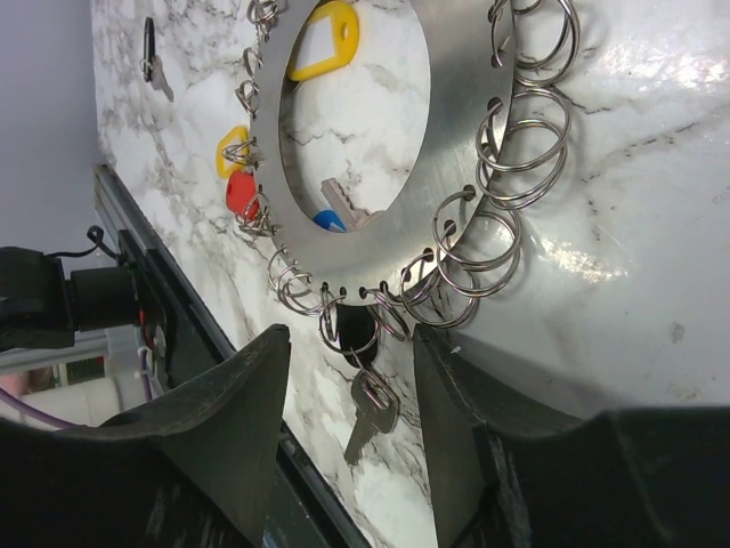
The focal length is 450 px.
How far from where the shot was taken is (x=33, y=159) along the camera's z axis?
60.2 cm

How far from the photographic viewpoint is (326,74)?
0.179 meters

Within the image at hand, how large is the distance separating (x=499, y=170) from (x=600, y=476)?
0.311 ft

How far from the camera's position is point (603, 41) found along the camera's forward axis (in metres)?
0.097

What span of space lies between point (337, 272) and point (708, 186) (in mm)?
118

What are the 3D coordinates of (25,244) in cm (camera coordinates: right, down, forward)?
(-50.2, -4.6, 64.9)

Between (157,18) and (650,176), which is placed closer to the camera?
(650,176)

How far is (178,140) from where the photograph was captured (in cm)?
33.6

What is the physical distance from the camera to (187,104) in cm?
31.0

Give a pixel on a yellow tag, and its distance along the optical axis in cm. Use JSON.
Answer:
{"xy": [322, 38], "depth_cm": 17.6}

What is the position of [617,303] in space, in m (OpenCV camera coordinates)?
(0.057, 0.006, 0.102)

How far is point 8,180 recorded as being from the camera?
600mm

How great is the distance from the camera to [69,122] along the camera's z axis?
604 mm

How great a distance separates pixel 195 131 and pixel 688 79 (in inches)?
11.39

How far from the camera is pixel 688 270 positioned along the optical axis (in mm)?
90

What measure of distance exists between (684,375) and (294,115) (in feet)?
0.572

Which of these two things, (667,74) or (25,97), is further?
(25,97)

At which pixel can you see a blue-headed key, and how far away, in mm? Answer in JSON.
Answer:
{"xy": [329, 220], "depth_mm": 183}

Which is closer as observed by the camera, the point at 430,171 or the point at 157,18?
the point at 430,171
